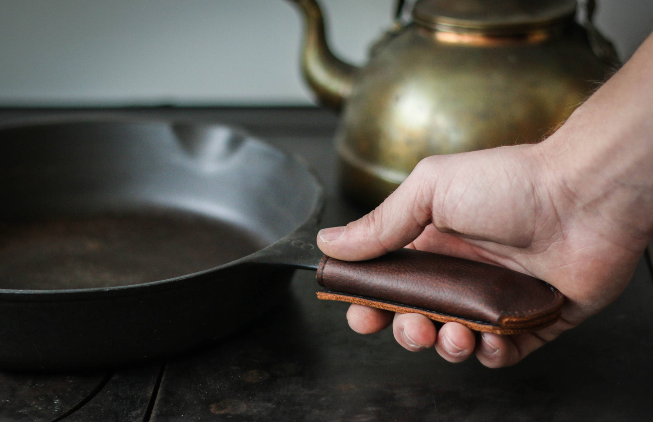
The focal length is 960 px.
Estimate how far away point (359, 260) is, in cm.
52.8
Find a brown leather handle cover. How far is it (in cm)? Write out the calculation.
Pixel: (444, 290)
Edges: (317, 272), (560, 306)
Apparent span = √((560 - 317)² + (306 - 272)²) = 245 px
Real span ≈ 12.8 cm
Depth = focal length × real span / apparent span = 960 × 12.8 / 245 = 50.2 cm
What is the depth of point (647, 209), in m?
0.510
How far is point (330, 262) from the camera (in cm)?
52.3
